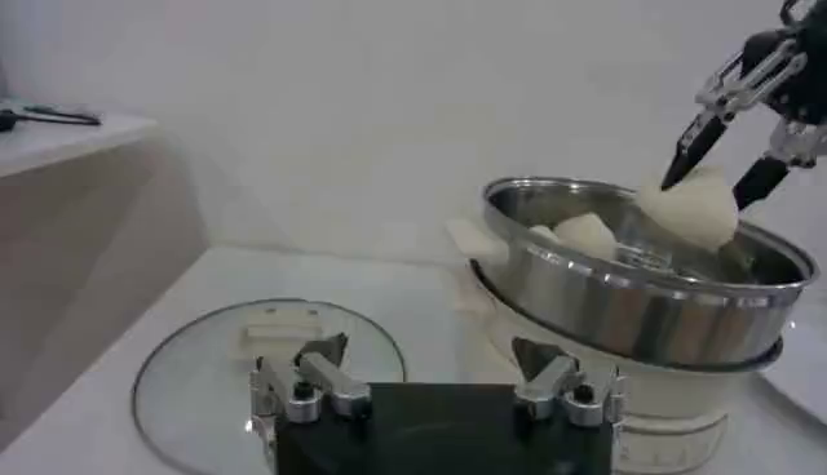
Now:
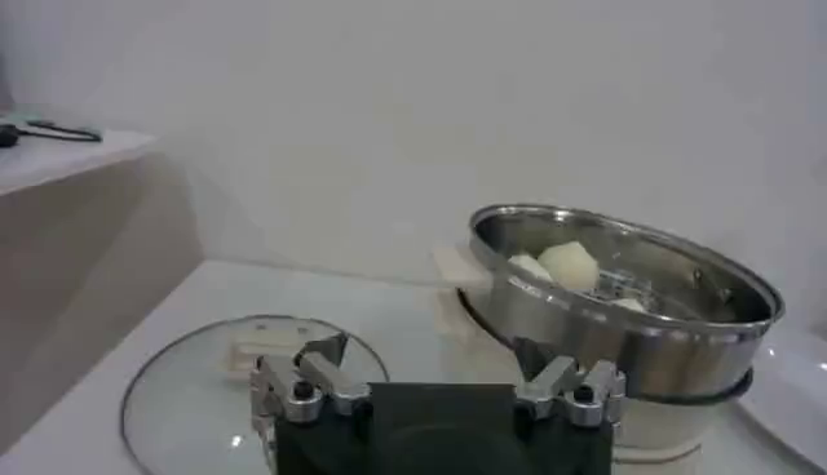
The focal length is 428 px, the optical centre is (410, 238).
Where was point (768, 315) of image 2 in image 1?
[800, 278]
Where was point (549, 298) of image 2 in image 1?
[570, 265]
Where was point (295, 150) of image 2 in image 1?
[298, 130]
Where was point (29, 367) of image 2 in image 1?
[42, 358]
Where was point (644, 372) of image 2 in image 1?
[670, 338]
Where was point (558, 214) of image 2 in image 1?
[573, 187]
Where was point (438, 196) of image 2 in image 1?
[446, 174]
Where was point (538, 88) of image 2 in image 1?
[547, 57]
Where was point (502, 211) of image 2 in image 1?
[515, 183]
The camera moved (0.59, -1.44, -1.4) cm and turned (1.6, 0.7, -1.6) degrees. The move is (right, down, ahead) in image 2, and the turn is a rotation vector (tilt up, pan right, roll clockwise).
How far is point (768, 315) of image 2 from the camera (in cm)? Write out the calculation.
Same point in image 1: (800, 278)
Lens distortion: small
Corrected for the turn = (800, 278) rotated by (-1.6, -0.7, 1.6) degrees = (790, 300)
Parallax in x = 790 - 768 = 22 px
Pixels from centre = 790 - 410 = 380 px
Depth = (focal length · move right - pixels from centre · move ahead) / parallax = (428 · 0.59 - 380 · (-1.4)) / 22 = (252.52 - (-532)) / 22 = 784.52 / 22 = 35.7 cm
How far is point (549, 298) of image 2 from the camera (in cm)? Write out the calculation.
Same point in image 1: (570, 265)
Lens distortion: small
Corrected for the turn = (570, 265) rotated by (-1.6, -0.7, 1.6) degrees = (563, 281)
Parallax in y = 281 - 298 = -17 px
Pixels from centre = 281 - 238 = 43 px
Depth = (focal length · move down - pixels from centre · move ahead) / parallax = (428 · (-1.44) - 43 · (-1.4)) / (-17) = (-616.32 - (-60.2)) / (-17) = -556.12 / (-17) = 32.7 cm
